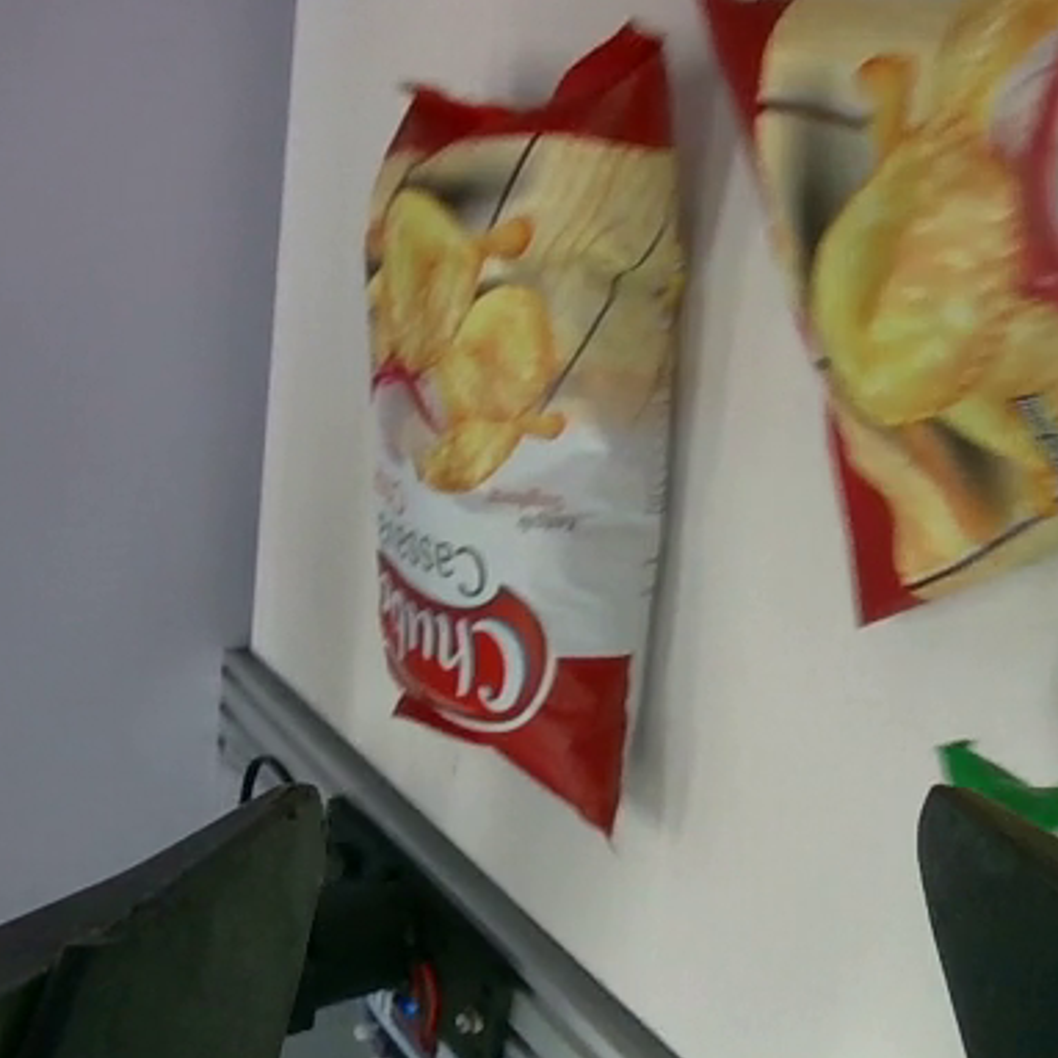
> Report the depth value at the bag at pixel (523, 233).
It's about 350mm away.
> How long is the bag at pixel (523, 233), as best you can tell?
Around 233mm long.
